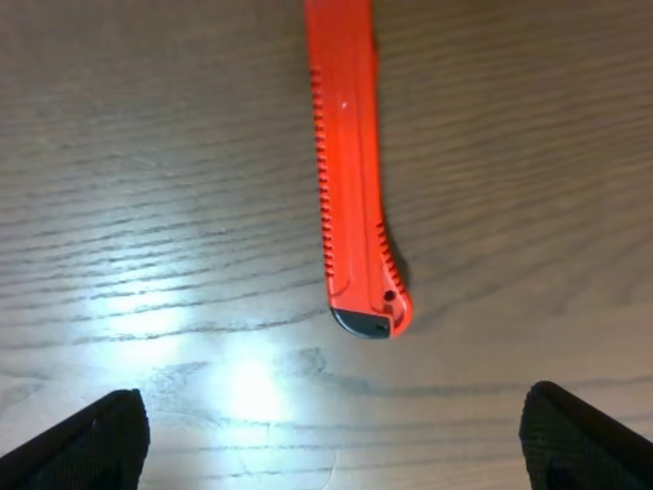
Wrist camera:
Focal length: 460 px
What distance is the red utility knife from the camera at? Round it.
=> Around 20 cm.
Before grasping the red utility knife, should you move the gripper right? Return a boolean.
=> True
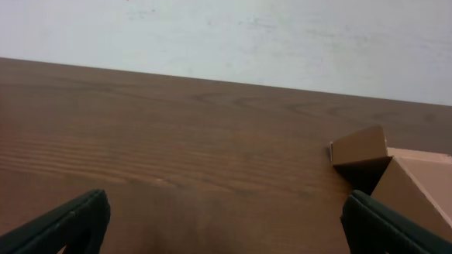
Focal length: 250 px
What distance is the box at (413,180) from the camera at? Round it.
=> Around 22 cm.
Before grasping the box, should you move the gripper right? Return a boolean.
=> True
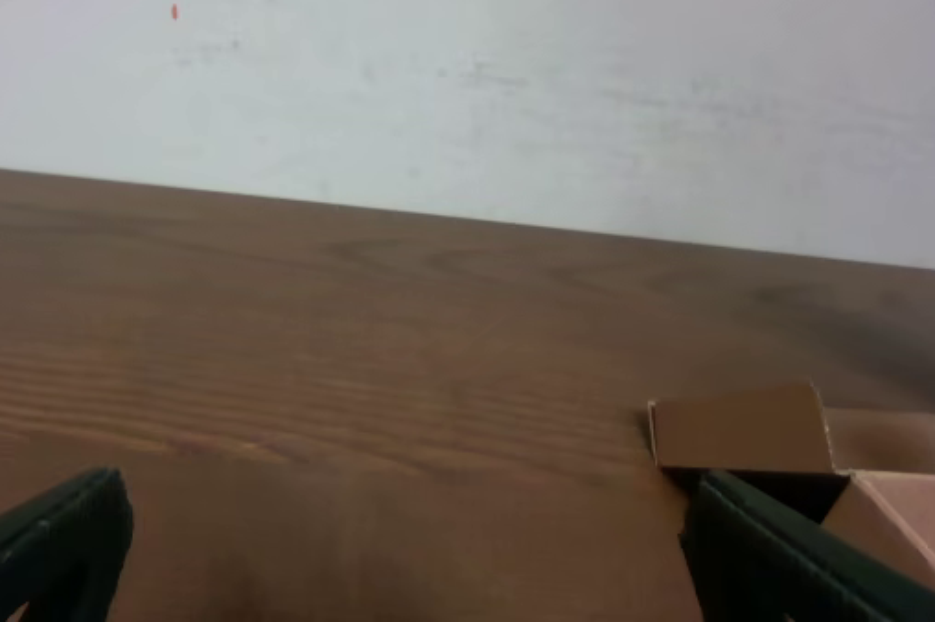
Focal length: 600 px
What distance is the box at (873,455) from the camera at? Round it.
=> Around 33 cm.
Before grasping the box at (873,455), should you move the gripper right? Return a boolean.
=> True
